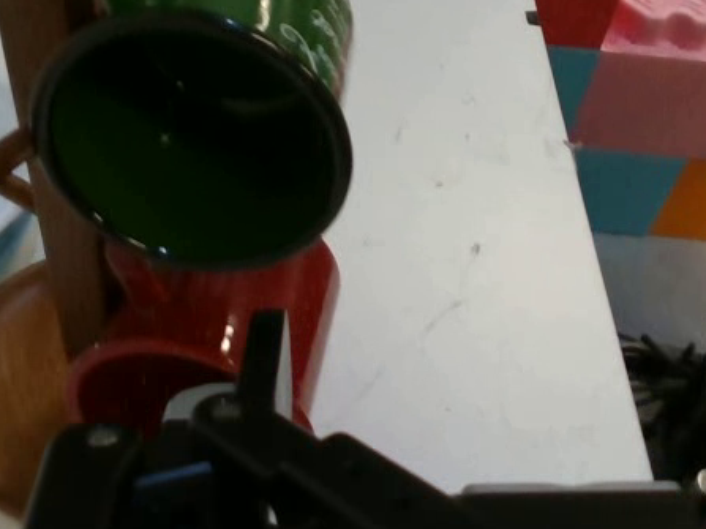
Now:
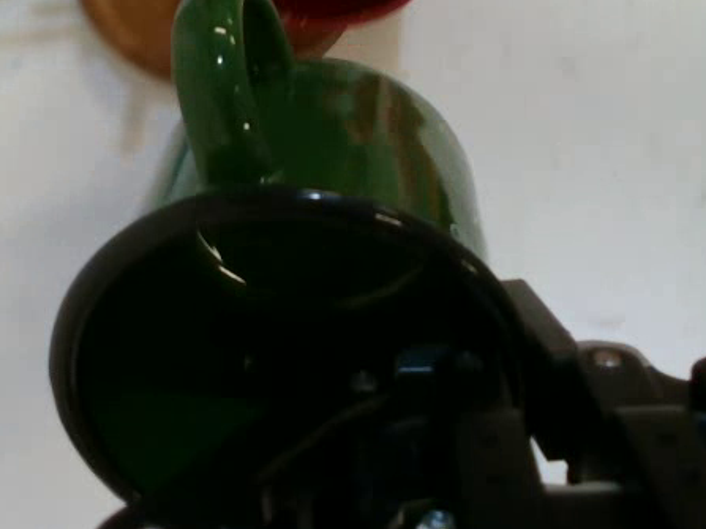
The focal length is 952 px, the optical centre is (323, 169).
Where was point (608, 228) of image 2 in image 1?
out of view
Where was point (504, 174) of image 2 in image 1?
out of view
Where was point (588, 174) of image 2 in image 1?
out of view
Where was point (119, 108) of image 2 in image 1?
out of view
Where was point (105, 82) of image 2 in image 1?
out of view
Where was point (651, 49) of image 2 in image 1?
out of view
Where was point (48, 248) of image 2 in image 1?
out of view
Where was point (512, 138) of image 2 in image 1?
out of view
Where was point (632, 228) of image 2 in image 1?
out of view
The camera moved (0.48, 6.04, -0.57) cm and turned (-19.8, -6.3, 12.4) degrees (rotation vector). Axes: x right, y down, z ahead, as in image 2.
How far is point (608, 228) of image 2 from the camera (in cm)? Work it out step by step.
Match in image 1: out of view, so can't triangulate
Depth ≈ 42.4 cm
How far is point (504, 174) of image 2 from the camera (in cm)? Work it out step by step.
Match in image 1: out of view, so can't triangulate
Depth ≈ 44.0 cm
